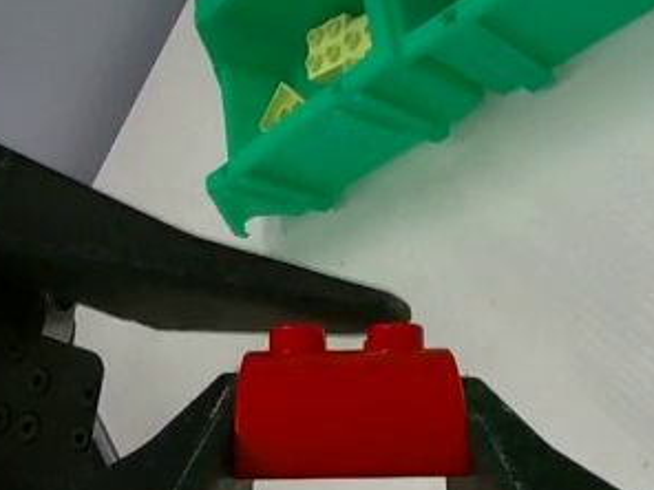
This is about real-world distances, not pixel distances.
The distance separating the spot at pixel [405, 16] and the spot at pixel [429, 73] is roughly 1.1 inches.
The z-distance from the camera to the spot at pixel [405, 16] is 15.4 inches.
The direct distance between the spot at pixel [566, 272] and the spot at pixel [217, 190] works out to 7.4 inches.
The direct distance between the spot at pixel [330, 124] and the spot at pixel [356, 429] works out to 12.5 inches.
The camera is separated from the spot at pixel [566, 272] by 15.2 inches.
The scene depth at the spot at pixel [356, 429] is 4.6 inches.
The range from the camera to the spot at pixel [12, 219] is 5.8 inches.
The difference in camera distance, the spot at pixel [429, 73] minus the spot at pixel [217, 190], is -2.6 inches.
